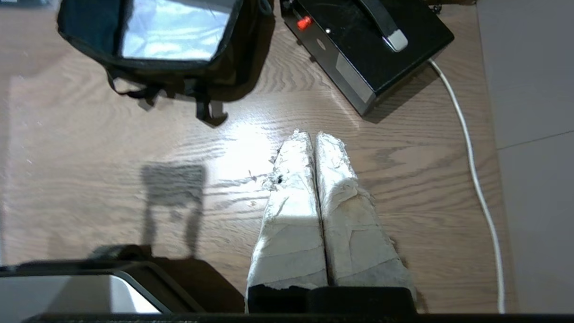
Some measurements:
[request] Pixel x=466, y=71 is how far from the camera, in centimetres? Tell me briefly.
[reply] In camera coordinates, pixel x=466, y=71 has a depth of 63.7 centimetres.
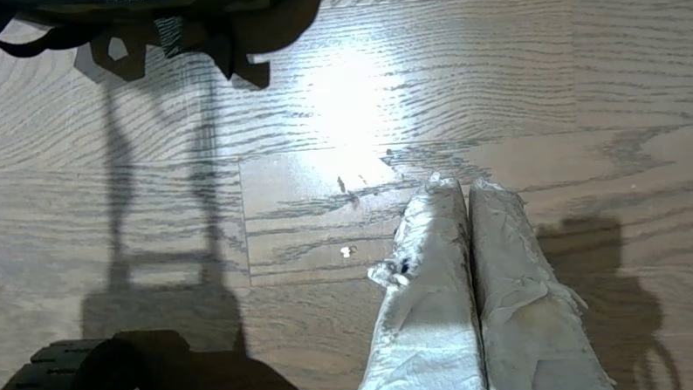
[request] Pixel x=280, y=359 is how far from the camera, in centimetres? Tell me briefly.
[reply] In camera coordinates, pixel x=280, y=359 has a depth of 57.3 centimetres.
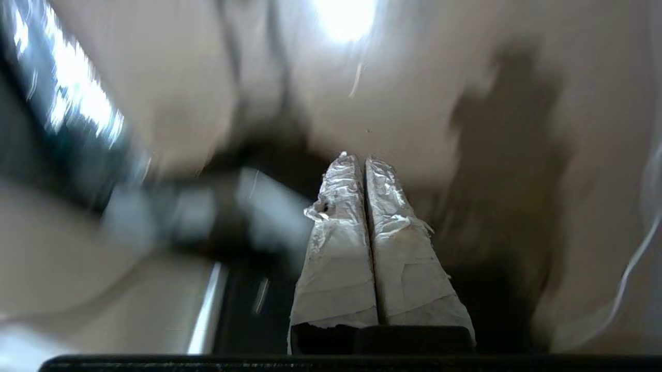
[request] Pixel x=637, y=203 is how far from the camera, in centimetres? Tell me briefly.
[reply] In camera coordinates, pixel x=637, y=203 has a depth of 58.3 centimetres.
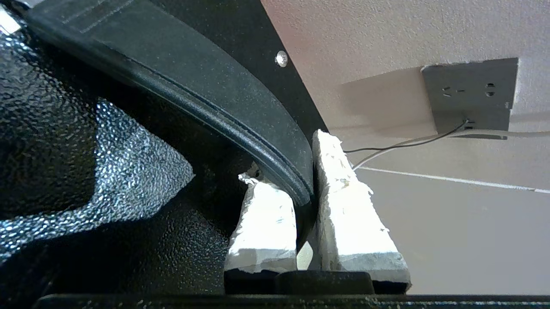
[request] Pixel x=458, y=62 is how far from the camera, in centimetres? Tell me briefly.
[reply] In camera coordinates, pixel x=458, y=62 has a depth of 29.9 centimetres.
